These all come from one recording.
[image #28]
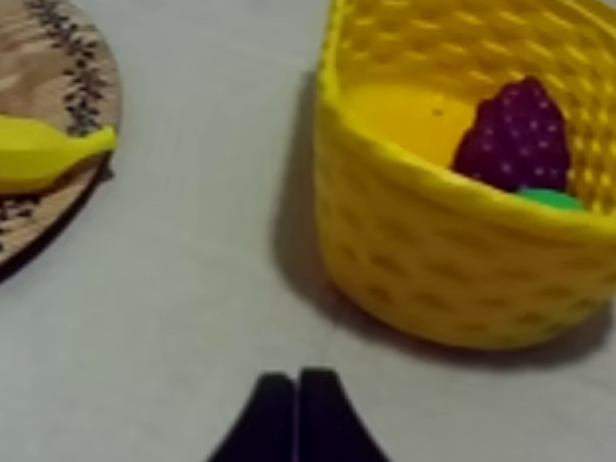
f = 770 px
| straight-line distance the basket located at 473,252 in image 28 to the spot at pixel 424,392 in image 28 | 7.7 cm |
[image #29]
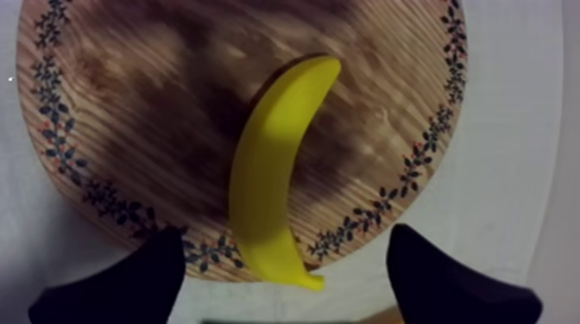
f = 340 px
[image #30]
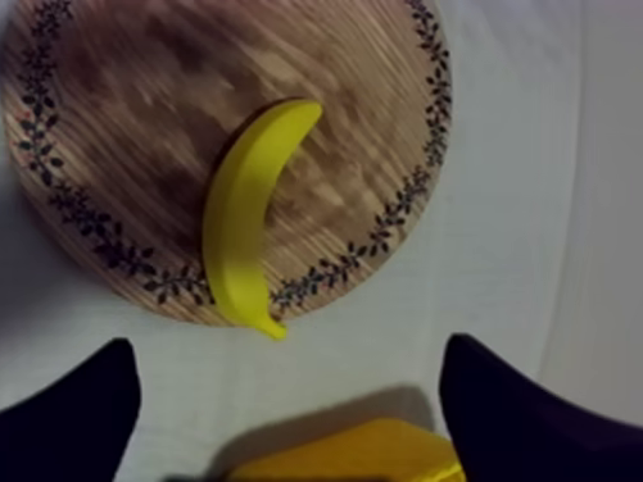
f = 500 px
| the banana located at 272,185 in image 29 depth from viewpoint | 17.1 cm |
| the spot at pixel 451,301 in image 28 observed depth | 29.8 cm |
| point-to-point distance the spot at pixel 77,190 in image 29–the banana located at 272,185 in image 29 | 11.2 cm |
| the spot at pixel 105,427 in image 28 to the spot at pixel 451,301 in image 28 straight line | 14.2 cm |
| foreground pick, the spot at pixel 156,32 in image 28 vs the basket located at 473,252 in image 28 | The basket located at 473,252 in image 28 |
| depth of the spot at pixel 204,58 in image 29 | 17.6 cm |
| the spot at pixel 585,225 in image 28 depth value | 25.3 cm |
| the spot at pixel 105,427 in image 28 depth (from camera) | 27.3 cm |
